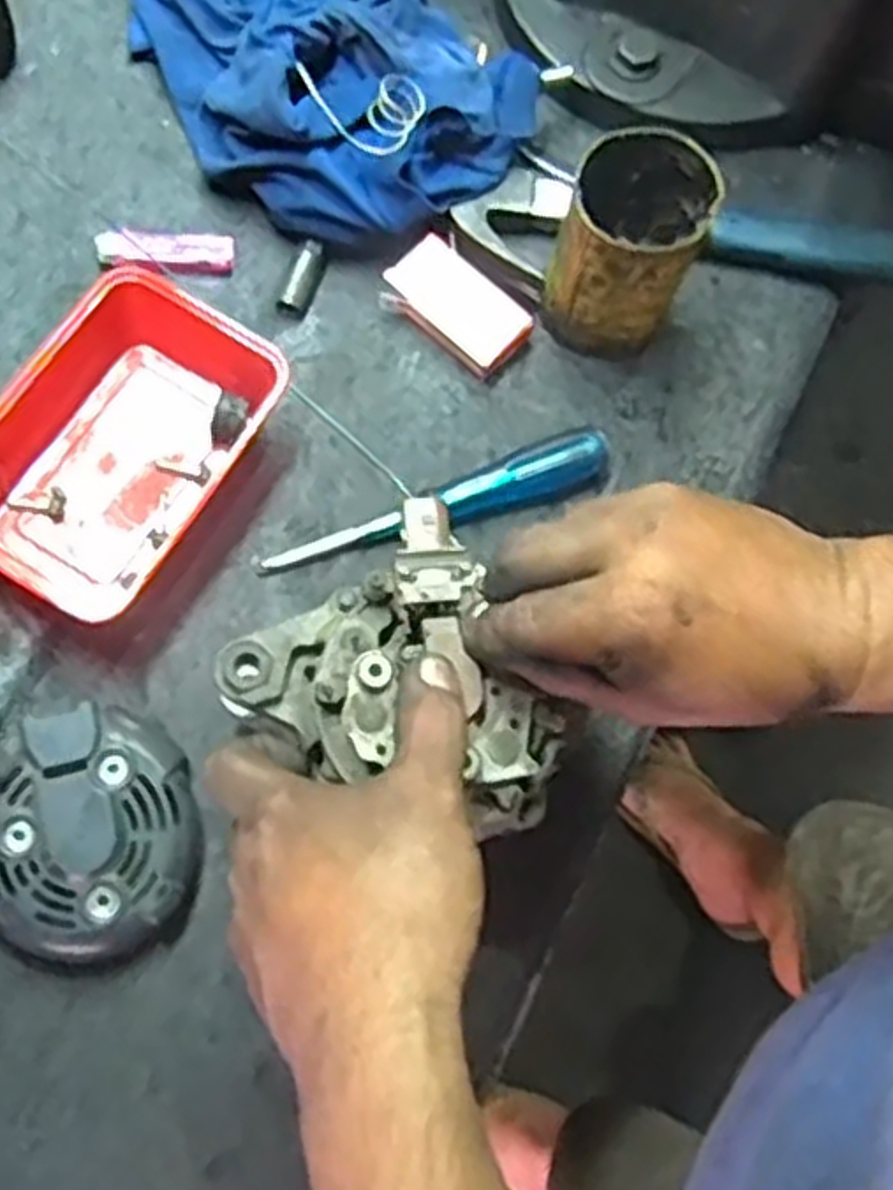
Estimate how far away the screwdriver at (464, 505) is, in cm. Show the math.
Edge pixels: (258, 575), (609, 451)
Actual size parallel to the image plane ~ 20.1 cm
Size in the image = sqrt((609 - 258)**2 + (575 - 451)**2) = 372 px
Focal length ~ 1150 px
Depth = focal length * actual size / size in the image = 1150 * 20.1 / 372 = 62.1 cm
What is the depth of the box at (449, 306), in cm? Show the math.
Edge pixels: (401, 258), (515, 355)
Actual size parallel to the image plane ~ 8.7 cm
Size in the image = sqrt((515 - 401)**2 + (355 - 258)**2) = 150 px
Depth = focal length * actual size / size in the image = 1150 * 8.7 / 150 = 66.7 cm
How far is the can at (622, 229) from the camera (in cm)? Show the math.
Edge pixels: (671, 129), (586, 355)
Actual size parallel to the image plane ~ 12.9 cm
Size in the image = sqrt((671 - 586)**2 + (355 - 129)**2) = 241 px
Depth = focal length * actual size / size in the image = 1150 * 12.9 / 241 = 61.6 cm
